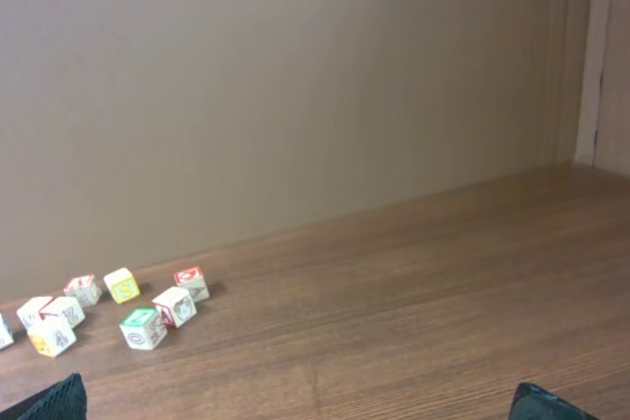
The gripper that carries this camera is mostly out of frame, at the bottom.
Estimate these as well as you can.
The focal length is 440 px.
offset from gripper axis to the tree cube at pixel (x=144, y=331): 0.153 m to the left, 0.186 m down
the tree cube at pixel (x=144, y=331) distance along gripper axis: 0.282 m
